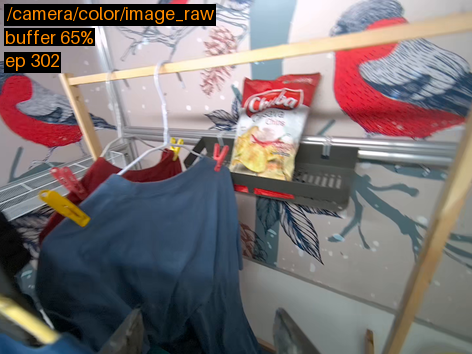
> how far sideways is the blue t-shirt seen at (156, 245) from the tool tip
Left 8.5 cm
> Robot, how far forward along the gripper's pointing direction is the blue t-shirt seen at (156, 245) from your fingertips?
23.0 cm
